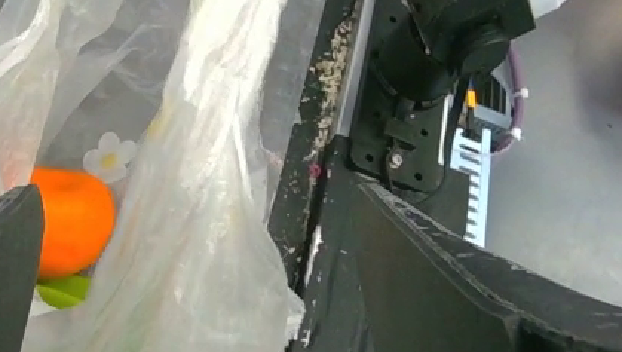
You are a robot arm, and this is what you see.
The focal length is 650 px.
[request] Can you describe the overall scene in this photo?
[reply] A round orange object and something green lie beside crumpled, translucent plastic on the left. Dark gripper fingers reach in from the edges, and black mechanical equipment with cables stands over a grey floor on the right. Pale debris is scattered along a dark edge in the middle.
[request] Which is farther away in this picture, the point at column 77, row 106 or the point at column 545, row 326?
[reply] The point at column 77, row 106.
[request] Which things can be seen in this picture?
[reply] Orange object, green item, plastic sheeting, flower decoration, gripper fingers, black machinery, cables, debris
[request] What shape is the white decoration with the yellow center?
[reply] It is shaped like a flower with rounded petals.
[request] What's the camera depth reading for the point at column 73, row 165? I need it in millimeters. A rough figure will do.
[reply] 414 mm.
[request] Tell me how far into the scene the point at column 324, row 229 sits, measured from the camera. I need it in millimeters. A rough figure will do.
[reply] 465 mm.
[request] depth of the orange @ column 73, row 217
I need it in millimeters. A rough figure will do.
[reply] 342 mm.
